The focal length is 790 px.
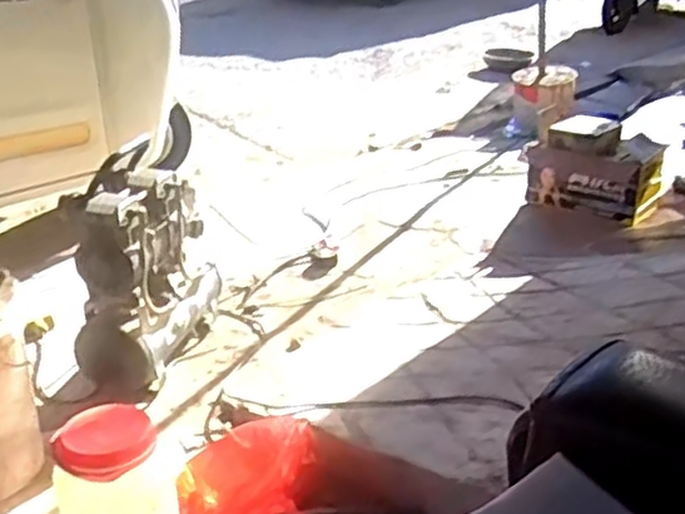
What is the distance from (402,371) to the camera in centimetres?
162.7

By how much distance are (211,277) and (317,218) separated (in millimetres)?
801

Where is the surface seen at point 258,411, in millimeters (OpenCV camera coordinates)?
(-170, 315, 1585)

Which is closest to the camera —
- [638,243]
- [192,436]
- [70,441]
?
[70,441]

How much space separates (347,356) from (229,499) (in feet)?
1.96

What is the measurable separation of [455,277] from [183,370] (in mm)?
775

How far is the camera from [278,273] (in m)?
2.24

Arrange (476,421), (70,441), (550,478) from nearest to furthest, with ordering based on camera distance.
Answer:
(550,478) → (70,441) → (476,421)

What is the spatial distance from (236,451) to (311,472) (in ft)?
0.55

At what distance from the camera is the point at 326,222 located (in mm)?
2583

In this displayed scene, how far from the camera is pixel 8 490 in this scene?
1.40 metres

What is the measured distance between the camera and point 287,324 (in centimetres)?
194.5

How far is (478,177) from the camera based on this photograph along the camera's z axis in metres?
2.82

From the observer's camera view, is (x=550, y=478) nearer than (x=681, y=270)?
Yes

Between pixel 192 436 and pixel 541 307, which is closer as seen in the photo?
pixel 192 436

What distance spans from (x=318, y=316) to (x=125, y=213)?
60.2 centimetres

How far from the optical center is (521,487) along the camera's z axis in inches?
28.39

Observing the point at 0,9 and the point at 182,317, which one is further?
the point at 0,9

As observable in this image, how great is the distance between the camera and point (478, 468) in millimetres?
1264

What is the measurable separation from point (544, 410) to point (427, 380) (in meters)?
0.84

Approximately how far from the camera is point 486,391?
4.947 feet

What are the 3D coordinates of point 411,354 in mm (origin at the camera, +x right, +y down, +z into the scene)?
(154, 218, 1753)

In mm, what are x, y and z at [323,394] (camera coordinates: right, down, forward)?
(-38, 284, 1613)
